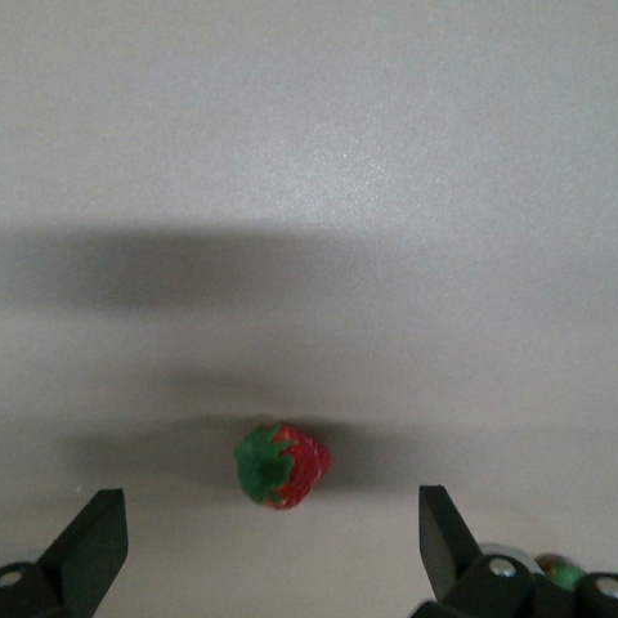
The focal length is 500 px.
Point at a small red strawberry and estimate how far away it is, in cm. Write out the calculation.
Location: (280, 460)
Opposite edges: (245, 436), (309, 491)
Size in pixels = √((309 - 245)² + (491 - 436)²) = 84 px
True size ≈ 3.2 cm
Depth = focal length × true size / size in pixels = 500 × 3.2 / 84 = 19.0 cm
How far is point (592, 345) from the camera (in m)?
0.20
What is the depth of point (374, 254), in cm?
19.4
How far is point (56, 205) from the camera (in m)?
0.18
